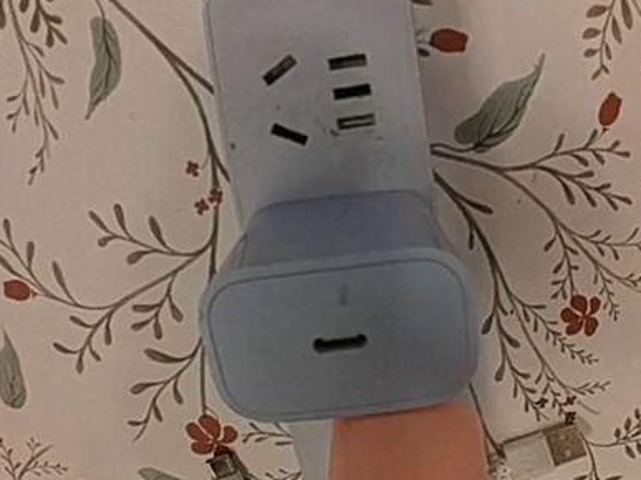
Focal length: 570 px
**Does the grey plug at x=342, y=328 or the power strip at x=310, y=63 sit farther from the camera? Reply in plain English.**
The power strip, I'd say.

**Give me the depth of point x=400, y=85. In m, please. No need to be exact. Reply in plain English.**
Point x=400, y=85 sits about 0.11 m away.

**Distance of point x=605, y=456 relative to the grey plug at x=342, y=328 in m? No need to be exact. Reply in plain English.**
Approximately 0.15 m.

**How far would I have to move to get from point x=593, y=224 to the power strip at x=310, y=63 in a straight line in m? No need to be exact. Reply in plain English.**
About 0.10 m.

**What is the depth value of point x=605, y=456 in m? No need to be exact. Reply in plain English.**
0.17 m from the camera.

